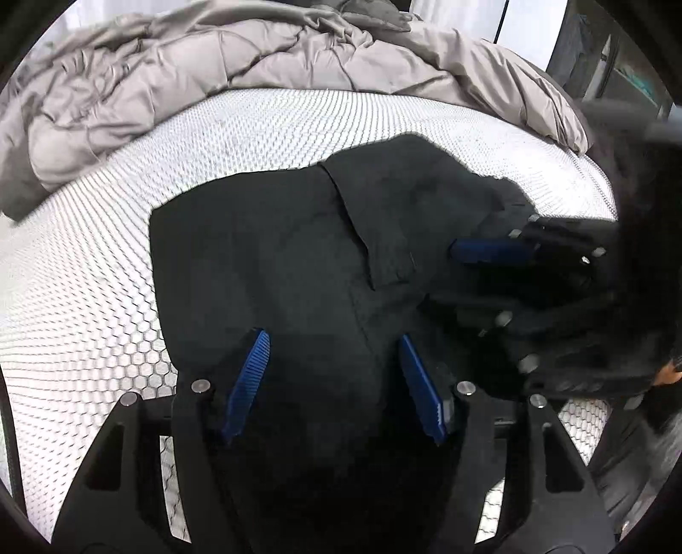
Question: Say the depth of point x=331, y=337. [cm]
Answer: Approximately 15.1 centimetres.

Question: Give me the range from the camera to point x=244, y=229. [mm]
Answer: Approximately 186 millimetres.

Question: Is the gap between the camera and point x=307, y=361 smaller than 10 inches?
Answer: Yes.

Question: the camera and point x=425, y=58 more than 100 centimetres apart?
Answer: No.

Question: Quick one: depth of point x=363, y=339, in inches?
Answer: Approximately 6.0 inches.

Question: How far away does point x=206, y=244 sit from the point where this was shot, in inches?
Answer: Approximately 7.0 inches.

